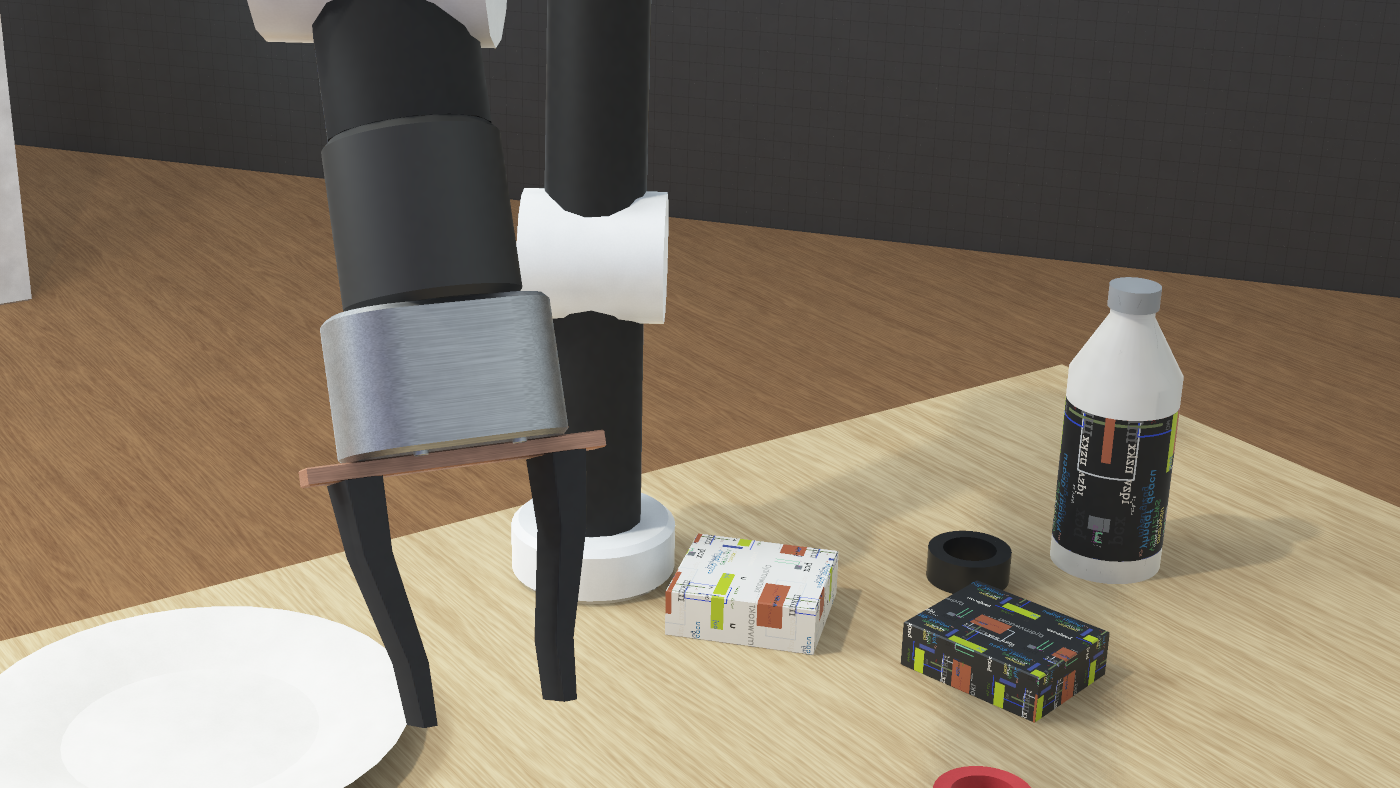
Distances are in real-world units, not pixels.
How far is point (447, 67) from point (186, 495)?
7.277 feet

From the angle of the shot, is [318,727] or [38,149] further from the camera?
[38,149]

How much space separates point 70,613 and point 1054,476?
1537 millimetres

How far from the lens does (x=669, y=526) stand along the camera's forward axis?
1129 millimetres

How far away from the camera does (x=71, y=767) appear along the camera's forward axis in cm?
93.1

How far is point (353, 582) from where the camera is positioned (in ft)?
3.694

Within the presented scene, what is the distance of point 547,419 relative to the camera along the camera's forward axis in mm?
641

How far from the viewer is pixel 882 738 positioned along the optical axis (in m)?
0.981

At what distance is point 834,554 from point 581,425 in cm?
16.5

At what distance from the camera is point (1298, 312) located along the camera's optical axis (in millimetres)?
3613

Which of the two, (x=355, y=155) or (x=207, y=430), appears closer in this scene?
(x=355, y=155)

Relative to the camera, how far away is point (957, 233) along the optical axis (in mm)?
3923

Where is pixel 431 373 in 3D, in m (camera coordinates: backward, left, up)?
(-0.625, 0.087, 0.007)

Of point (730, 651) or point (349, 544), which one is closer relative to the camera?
point (349, 544)

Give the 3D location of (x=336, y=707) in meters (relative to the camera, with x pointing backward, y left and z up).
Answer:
(-0.982, 0.186, -0.160)

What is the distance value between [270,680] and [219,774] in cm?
9.0

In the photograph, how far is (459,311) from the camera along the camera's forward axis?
0.631m

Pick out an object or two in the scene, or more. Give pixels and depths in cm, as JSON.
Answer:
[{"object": "bottle", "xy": [1118, 443], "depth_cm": 111.4}]
